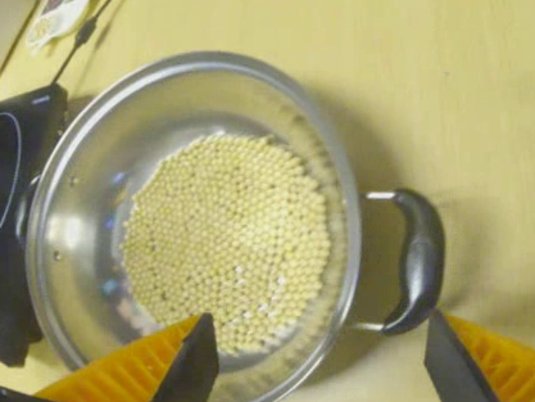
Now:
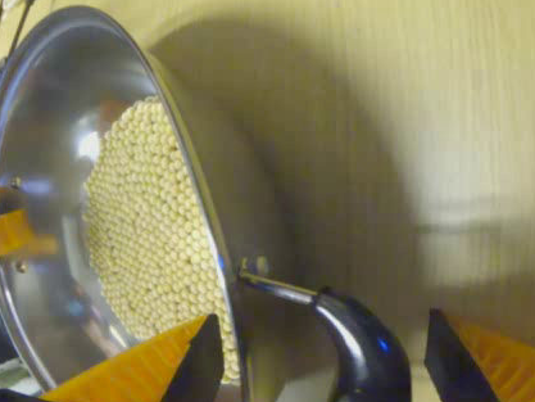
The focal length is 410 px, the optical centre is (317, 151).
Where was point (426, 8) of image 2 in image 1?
[421, 88]
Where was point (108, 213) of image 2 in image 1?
[156, 219]
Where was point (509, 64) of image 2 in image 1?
[466, 118]
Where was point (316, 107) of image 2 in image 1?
[353, 139]
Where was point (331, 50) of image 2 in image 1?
[364, 108]
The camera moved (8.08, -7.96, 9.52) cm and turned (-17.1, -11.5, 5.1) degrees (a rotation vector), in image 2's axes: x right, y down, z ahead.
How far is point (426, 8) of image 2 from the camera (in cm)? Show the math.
In image 1: (421, 88)
Lens distortion: too large to triangulate
Depth ≈ 15.3 cm
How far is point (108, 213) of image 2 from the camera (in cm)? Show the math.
In image 1: (156, 219)
Lens distortion: too large to triangulate
Depth ≈ 26.6 cm
